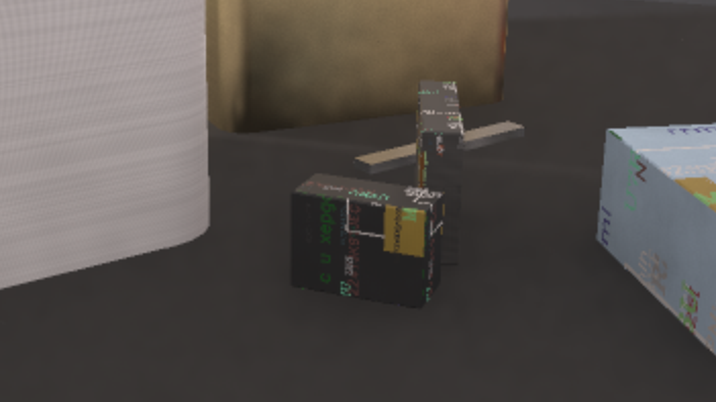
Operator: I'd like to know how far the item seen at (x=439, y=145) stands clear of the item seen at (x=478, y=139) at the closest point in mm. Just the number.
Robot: 44
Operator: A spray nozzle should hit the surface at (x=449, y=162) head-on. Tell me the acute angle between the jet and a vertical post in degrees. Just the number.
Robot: 90
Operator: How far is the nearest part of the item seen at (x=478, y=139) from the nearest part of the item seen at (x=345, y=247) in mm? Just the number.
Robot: 127
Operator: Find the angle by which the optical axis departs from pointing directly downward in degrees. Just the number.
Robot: 69
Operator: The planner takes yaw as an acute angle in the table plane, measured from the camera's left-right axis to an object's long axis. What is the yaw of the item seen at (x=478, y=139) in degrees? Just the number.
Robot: 39
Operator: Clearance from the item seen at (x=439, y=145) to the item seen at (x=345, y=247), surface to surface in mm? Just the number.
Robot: 18
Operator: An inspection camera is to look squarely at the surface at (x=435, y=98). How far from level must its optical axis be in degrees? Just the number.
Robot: 90
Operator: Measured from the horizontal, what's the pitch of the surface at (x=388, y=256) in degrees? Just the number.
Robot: 90
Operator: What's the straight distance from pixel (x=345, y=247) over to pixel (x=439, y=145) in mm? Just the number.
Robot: 63
